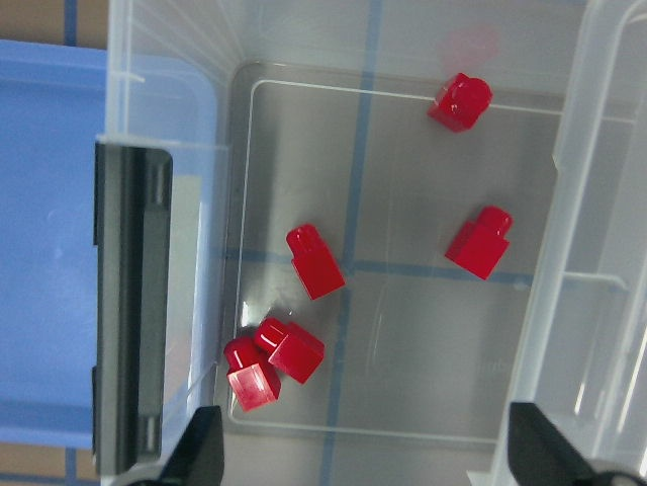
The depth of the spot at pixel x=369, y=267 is 43.0 cm.
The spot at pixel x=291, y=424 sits 44.1 cm from the camera.
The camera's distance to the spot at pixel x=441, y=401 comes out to 44.5 cm.
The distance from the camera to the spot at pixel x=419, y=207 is 42.3 cm.
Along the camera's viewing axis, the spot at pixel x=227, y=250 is 41.9 cm out.
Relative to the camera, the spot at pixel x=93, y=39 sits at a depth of 40.6 cm.
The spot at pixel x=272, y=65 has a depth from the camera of 40.6 cm.
